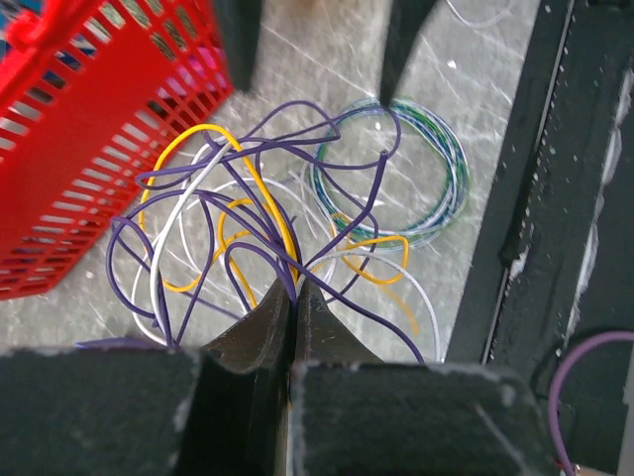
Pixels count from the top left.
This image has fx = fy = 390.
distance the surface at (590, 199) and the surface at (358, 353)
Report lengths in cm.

The actual distance between the surface at (590, 199) and the surface at (358, 353) is close to 41.2 centimeters.

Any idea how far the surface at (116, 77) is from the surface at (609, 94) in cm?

The distance of the surface at (116, 77) from the surface at (609, 94) is about 47.7 centimeters.

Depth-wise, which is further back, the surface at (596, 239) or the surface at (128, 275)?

In terms of distance to the camera, between the surface at (596, 239) and the surface at (128, 275) the larger belongs to the surface at (128, 275).

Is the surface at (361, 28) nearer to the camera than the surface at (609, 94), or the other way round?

Between the surface at (609, 94) and the surface at (361, 28), the one closer to the camera is the surface at (609, 94).

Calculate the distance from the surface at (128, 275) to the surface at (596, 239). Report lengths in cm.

Measured point to point, the surface at (128, 275) and the surface at (596, 239) are 51.8 centimeters apart.

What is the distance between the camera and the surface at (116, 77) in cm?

Measured from the camera, the surface at (116, 77) is 32.3 centimeters away.

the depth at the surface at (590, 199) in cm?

The surface at (590, 199) has a depth from the camera of 38.5 centimeters.

